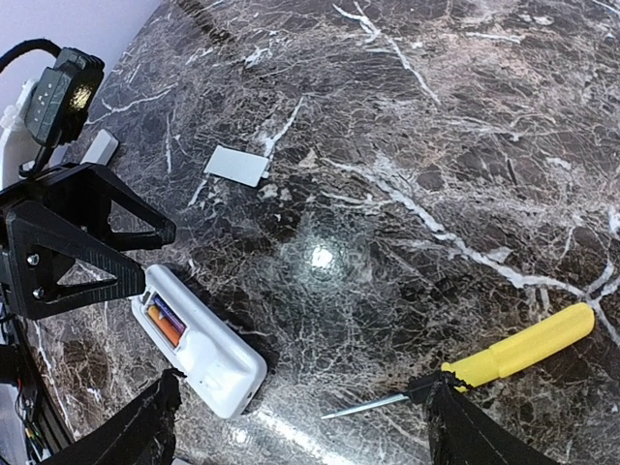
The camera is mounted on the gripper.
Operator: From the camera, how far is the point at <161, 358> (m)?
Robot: Estimated at 0.234 meters.
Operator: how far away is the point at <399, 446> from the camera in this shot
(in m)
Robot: Looks like 0.145 meters.
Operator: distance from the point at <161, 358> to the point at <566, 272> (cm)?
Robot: About 27.9 centimeters.
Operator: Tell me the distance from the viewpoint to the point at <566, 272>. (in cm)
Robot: Estimated at 13.3 centimeters.
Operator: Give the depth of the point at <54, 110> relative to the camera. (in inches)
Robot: Somewhere near 5.2 inches.
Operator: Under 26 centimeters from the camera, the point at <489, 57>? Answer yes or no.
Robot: yes
